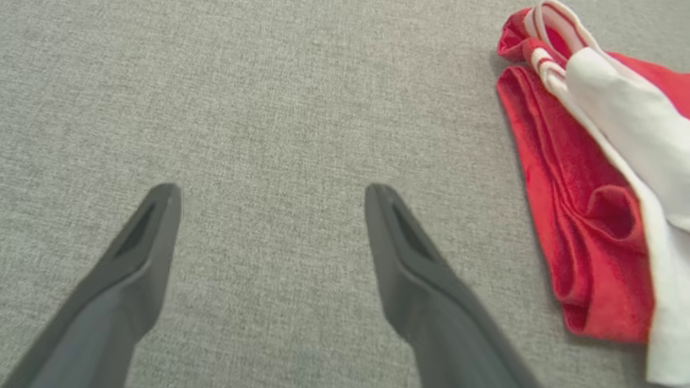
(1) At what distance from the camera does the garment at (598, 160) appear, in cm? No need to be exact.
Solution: 19
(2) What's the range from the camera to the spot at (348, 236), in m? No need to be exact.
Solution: 0.17
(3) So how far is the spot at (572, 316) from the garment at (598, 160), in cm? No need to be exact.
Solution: 6
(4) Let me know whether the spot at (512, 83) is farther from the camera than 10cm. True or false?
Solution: True
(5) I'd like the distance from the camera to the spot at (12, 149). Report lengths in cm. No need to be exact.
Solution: 15
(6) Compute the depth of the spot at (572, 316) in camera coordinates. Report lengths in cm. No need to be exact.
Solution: 18
